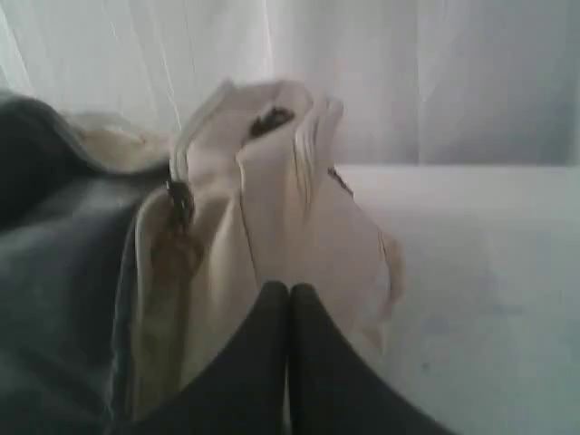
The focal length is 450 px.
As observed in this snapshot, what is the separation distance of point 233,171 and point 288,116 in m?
0.09

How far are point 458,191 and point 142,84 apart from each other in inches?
24.77

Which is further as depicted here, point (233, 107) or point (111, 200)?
point (111, 200)

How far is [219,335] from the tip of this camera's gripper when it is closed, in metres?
0.14

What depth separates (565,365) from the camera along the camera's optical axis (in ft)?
1.10

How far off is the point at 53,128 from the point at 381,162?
0.51 meters

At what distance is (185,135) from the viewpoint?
272 millimetres

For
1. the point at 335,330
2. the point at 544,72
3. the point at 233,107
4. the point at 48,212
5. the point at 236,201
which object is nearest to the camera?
the point at 335,330

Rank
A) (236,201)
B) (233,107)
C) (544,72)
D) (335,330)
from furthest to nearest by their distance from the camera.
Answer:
(544,72) → (233,107) → (236,201) → (335,330)

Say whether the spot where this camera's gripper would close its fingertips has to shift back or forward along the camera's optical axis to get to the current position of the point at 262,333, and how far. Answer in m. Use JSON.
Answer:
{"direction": "back", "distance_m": 0.032}

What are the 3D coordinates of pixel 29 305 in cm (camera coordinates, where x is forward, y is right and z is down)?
(26.7, -15.3, 6.3)

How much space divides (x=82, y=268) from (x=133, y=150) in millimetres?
299

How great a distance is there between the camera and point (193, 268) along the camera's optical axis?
0.27 m

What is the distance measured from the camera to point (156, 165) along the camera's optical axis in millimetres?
470

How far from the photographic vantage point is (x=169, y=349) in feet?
0.87

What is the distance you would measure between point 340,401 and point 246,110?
0.29m

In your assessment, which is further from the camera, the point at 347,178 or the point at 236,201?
the point at 347,178

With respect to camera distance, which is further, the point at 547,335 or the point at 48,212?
the point at 48,212

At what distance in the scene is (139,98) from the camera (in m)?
0.91

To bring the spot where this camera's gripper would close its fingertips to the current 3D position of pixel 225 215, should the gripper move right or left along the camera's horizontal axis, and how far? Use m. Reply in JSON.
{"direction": "left", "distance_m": 0.034}

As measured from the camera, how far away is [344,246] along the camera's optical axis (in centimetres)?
35.7

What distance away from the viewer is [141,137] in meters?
0.59

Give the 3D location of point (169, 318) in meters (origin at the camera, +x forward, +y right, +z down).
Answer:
(0.270, -0.071, 0.072)

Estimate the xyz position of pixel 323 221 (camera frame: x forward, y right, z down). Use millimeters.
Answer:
(339, 26, 17)

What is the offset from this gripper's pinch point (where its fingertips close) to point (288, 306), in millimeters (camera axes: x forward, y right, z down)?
(-19, 1, -8)

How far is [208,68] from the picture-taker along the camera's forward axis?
32.37 inches

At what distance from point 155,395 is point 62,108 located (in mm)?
893
